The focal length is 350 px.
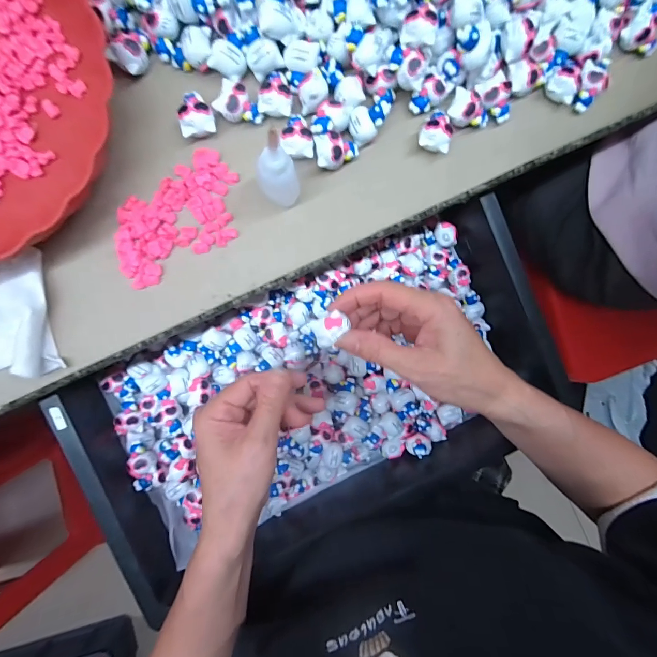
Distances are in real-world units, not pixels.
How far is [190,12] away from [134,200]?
140 millimetres

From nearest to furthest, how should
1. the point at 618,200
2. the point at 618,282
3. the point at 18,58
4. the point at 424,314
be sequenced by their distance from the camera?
the point at 424,314 < the point at 18,58 < the point at 618,200 < the point at 618,282

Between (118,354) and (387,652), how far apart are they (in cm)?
26.6

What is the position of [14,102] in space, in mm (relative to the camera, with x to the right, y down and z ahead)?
(-228, -164, 257)

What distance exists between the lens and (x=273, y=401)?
0.243 meters

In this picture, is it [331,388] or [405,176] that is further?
[331,388]

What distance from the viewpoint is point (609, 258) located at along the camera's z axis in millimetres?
438

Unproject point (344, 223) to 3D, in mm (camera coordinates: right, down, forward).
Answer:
(14, -90, 304)

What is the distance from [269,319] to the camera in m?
0.364

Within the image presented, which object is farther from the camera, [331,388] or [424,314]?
[331,388]

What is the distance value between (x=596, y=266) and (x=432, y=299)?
0.365 metres

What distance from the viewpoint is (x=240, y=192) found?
0.932ft

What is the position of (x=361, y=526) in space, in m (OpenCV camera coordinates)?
(0.031, 0.186, 0.332)

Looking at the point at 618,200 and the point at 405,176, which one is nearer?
the point at 405,176

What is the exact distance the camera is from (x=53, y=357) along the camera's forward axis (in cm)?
26.7

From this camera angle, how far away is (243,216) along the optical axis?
0.932 feet

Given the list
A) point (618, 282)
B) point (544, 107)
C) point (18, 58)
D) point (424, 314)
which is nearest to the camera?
point (424, 314)

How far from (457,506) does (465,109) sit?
0.357m

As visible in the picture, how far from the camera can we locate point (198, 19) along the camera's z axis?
25.9 cm

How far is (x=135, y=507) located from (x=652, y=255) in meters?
0.622

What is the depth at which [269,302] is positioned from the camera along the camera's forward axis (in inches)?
13.98

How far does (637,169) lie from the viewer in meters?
0.396

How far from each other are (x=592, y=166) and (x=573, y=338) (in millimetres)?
281
